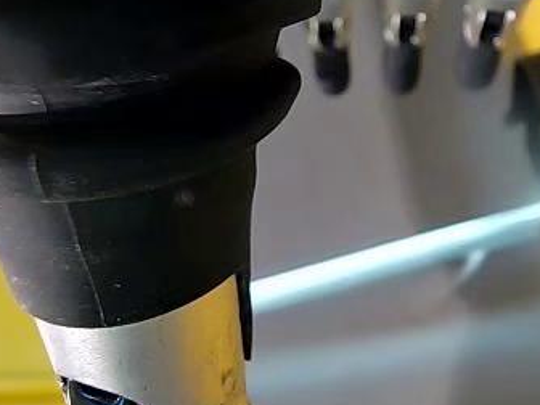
- Please report the distance between the lens and the spot at pixel (208, 190).
- That's 72 mm.
- Where along the depth axis is the spot at pixel (275, 10), counting from the camera?
- Roughly 65 mm.
- Which is farther from the spot the photo was taken from, the spot at pixel (235, 274) or the spot at pixel (85, 161)?
- The spot at pixel (235, 274) is more distant.
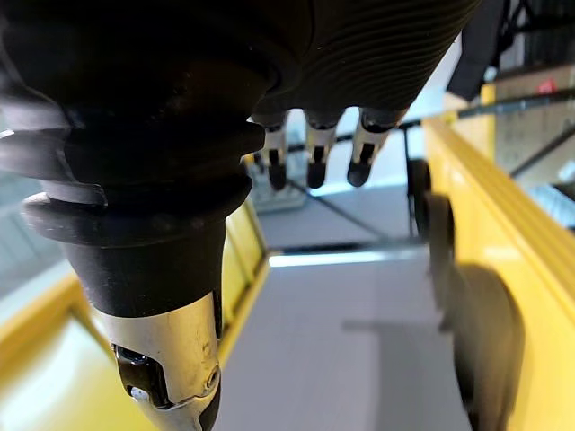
- Please report the distance between the lens and the spot at pixel (317, 82).
- That's 93 mm.
- Where along the depth axis is the spot at pixel (384, 15), counting from the camera?
- Roughly 70 mm.
